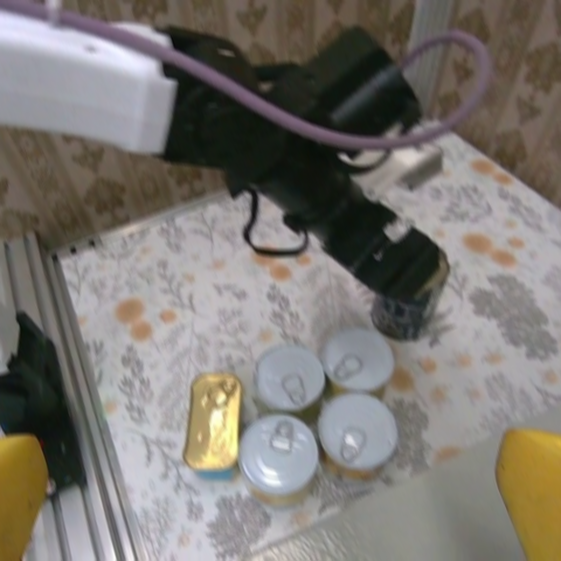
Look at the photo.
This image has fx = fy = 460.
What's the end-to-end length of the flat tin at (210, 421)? ~0.098 metres
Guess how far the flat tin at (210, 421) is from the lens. ~0.459 metres
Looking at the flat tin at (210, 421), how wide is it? ~0.053 metres
